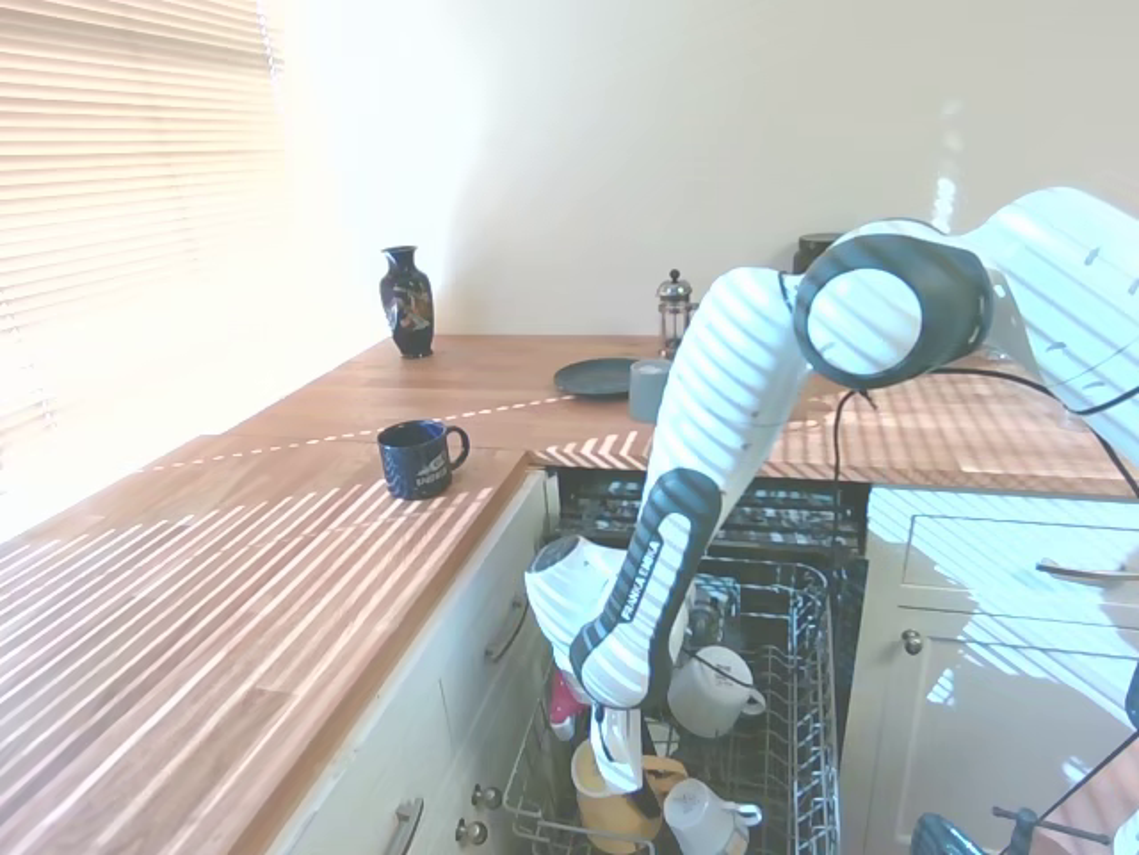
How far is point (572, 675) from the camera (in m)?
0.778
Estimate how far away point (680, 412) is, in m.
0.615
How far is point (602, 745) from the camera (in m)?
0.725
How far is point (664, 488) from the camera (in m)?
0.602
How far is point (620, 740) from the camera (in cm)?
73.8
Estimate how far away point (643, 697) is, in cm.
64.9
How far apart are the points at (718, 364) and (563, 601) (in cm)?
31.4
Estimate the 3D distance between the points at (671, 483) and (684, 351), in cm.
11.8
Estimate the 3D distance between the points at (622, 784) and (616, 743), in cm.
4.7
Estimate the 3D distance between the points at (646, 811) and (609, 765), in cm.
13.2
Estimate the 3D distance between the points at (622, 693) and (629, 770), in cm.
14.5
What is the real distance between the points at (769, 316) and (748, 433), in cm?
10.1
